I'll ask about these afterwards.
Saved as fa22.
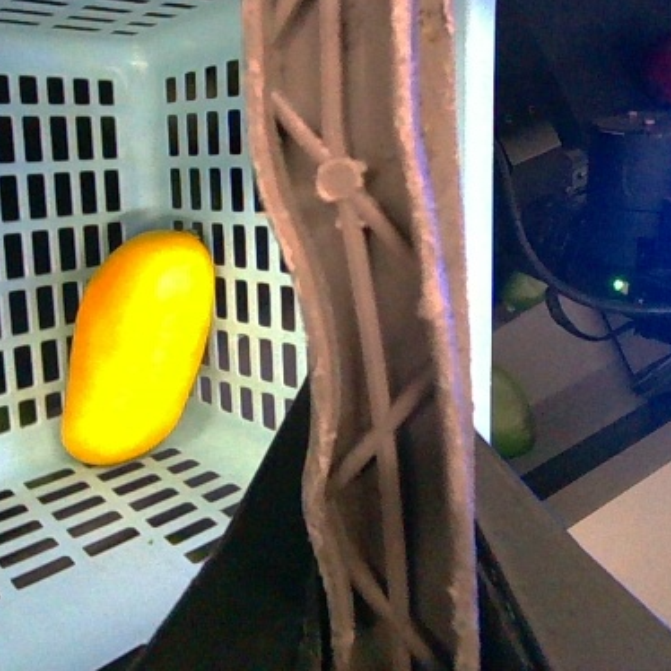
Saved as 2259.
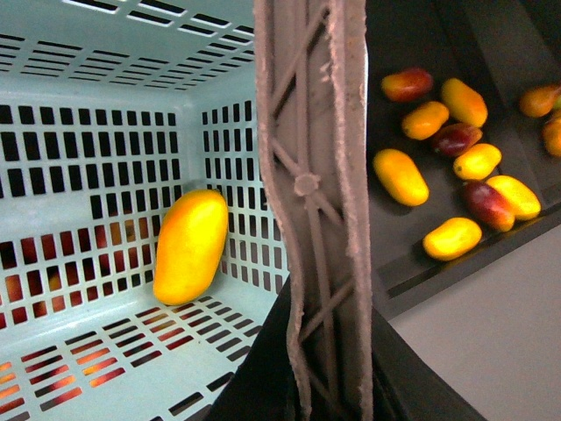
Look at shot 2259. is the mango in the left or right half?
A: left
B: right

B: right

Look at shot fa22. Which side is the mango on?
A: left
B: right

A: left

